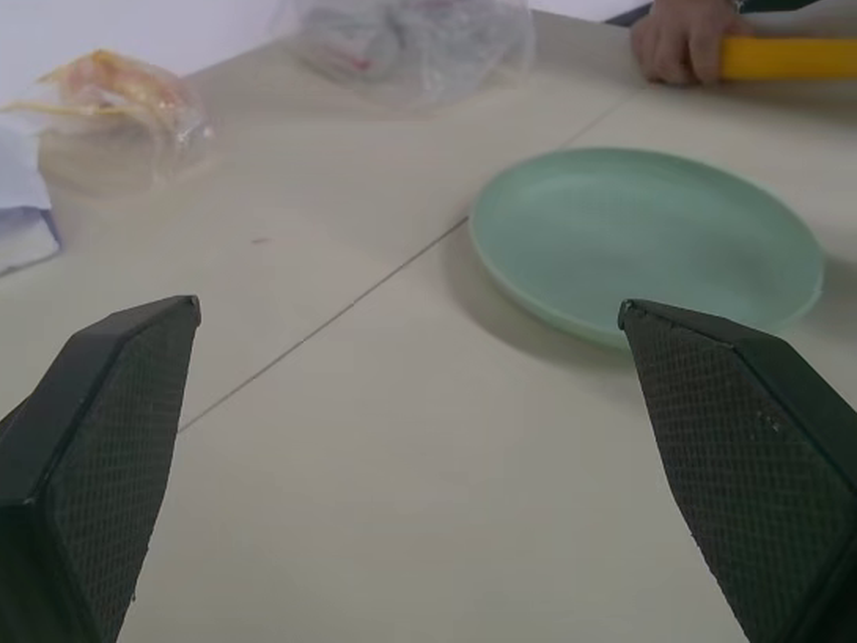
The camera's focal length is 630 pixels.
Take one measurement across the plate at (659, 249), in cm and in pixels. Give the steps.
Physical size ≈ 18.9 cm
Opposite edges: (475, 249), (821, 249)
Size in the image = 821 - 475 = 346 px
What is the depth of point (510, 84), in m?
0.601
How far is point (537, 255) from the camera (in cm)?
37.4
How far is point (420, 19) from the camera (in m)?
0.580
